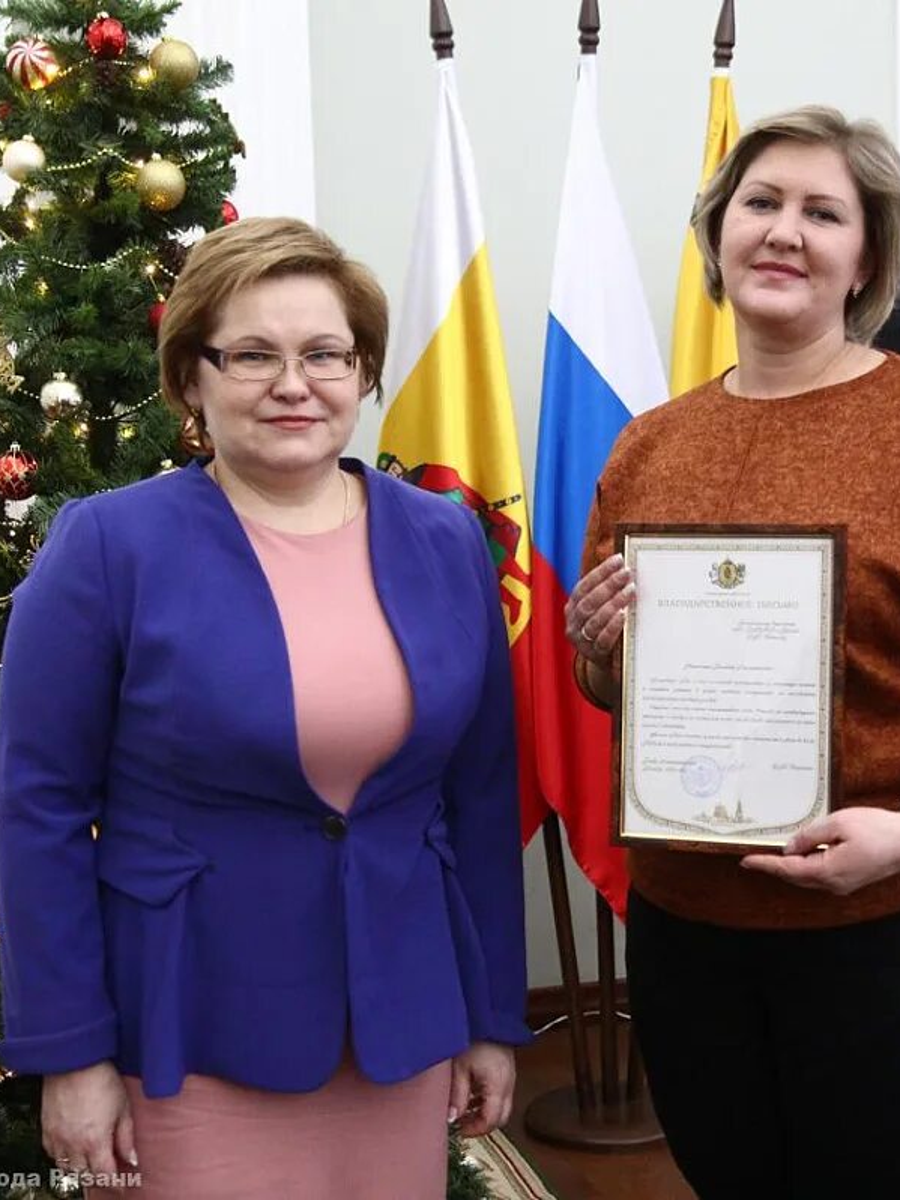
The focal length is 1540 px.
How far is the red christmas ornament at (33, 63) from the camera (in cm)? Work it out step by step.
Edge pixels: (16, 41), (47, 86)
True size ≈ 7.9 cm
Size in the image = √((47 − 16)² + (86 − 41)²) = 55 px
Depth = focal length × true size / size in the image = 1540 × 7.9 / 55 = 221.2 cm
